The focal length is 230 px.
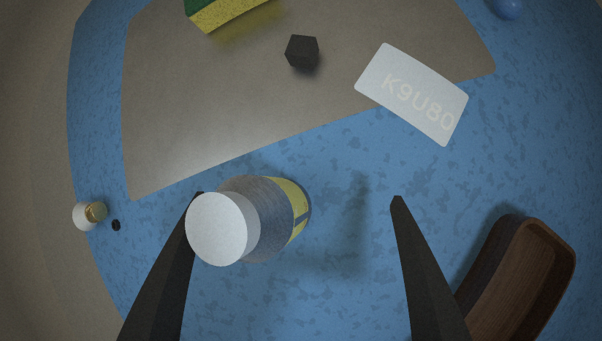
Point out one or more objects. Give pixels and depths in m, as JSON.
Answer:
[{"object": "bulb", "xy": [88, 215], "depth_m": 0.193}, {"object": "tray", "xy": [515, 282], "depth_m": 0.123}, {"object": "nut", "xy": [115, 225], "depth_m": 0.212}, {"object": "ball", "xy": [503, 12], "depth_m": 0.124}, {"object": "block", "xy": [302, 51], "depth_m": 0.158}, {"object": "card", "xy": [413, 93], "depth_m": 0.158}]

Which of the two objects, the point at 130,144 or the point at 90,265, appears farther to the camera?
the point at 90,265

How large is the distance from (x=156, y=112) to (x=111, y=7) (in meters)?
0.398

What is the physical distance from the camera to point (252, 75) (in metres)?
0.188

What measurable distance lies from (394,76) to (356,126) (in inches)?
2.10

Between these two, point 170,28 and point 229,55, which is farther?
point 170,28

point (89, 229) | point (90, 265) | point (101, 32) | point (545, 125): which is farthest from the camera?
point (90, 265)

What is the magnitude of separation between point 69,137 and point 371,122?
0.508m

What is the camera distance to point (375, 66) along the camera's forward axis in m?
0.165

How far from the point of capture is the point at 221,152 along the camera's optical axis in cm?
18.9

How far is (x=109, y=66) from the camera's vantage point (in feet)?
0.823

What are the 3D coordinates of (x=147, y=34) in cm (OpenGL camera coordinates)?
(-21.5, 19.1, -23.1)

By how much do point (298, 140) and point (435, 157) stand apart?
0.352 feet

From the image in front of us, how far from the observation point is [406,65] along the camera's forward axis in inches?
6.28

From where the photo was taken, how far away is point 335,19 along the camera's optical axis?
0.175 m

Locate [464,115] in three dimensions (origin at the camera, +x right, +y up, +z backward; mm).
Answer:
(132, 44, -149)

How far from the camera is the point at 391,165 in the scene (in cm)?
16.0

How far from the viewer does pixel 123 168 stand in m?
0.220
